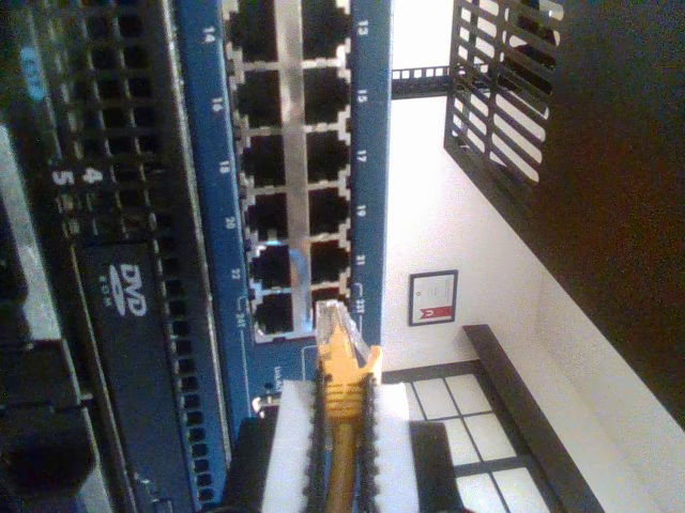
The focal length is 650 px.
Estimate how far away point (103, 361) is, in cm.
15.1
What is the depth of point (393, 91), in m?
0.846
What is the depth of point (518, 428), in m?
3.181
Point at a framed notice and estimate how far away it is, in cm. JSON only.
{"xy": [431, 289], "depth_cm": 347.8}
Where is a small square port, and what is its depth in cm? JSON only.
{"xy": [329, 208], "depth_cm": 15.5}
